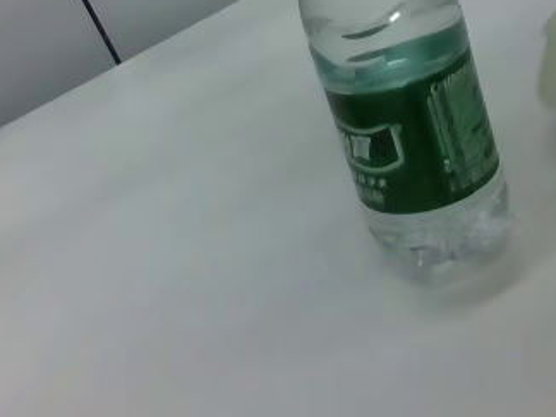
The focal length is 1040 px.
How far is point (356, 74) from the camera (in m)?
0.378
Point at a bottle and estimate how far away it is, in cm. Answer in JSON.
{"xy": [381, 16], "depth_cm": 36.9}
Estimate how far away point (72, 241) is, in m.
0.602
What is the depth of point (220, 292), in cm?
49.6
